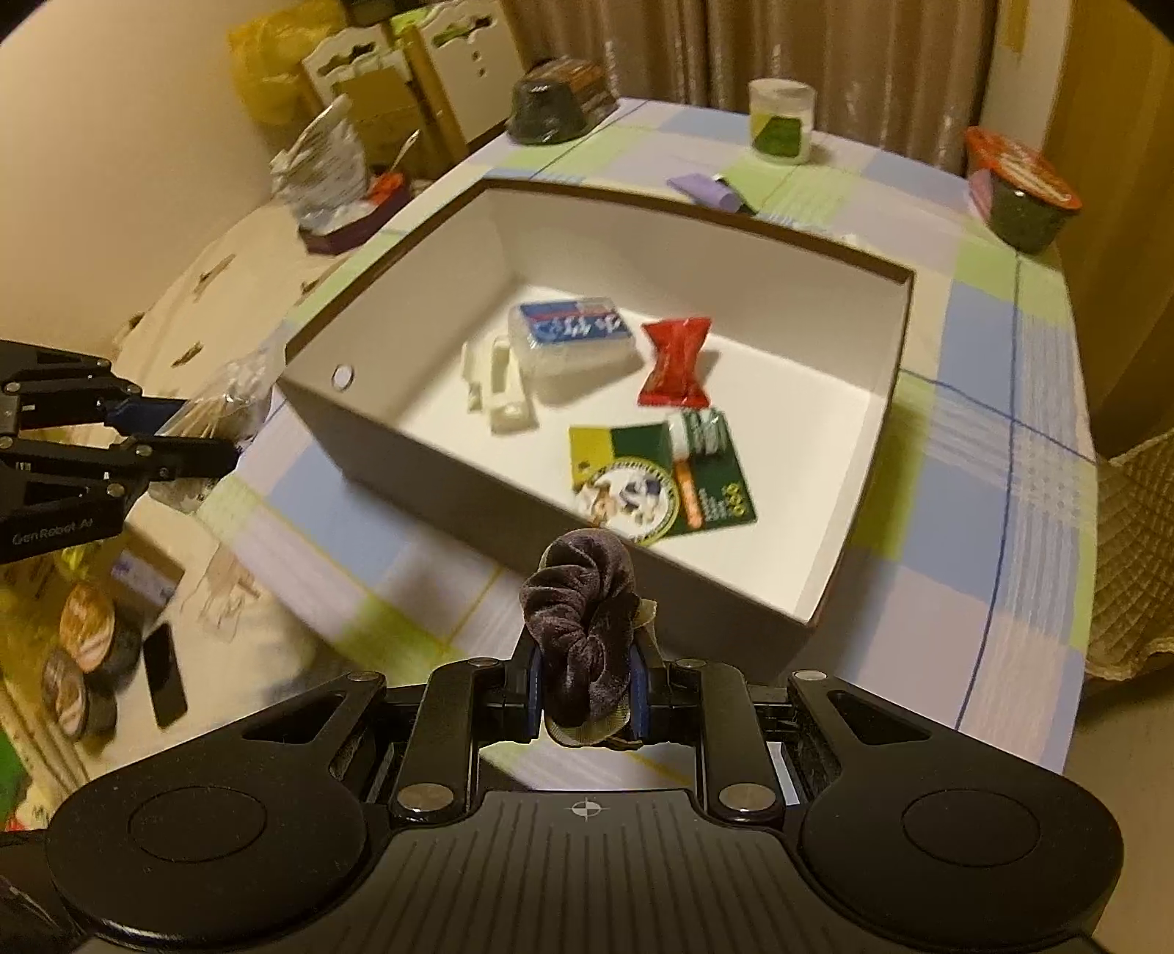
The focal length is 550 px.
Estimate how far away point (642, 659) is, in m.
0.101
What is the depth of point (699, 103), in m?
1.303
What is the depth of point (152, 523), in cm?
73.3
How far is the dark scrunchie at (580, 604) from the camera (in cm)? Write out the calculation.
Real span: about 2.1 cm
Edges: (534, 638), (634, 615)
Span in pixels = sqrt((634 - 534)^2 + (638 - 615)^2) = 103 px
Distance from the camera = focal length * real span / span in pixels = 550 * 2.1 / 103 = 11.2 cm
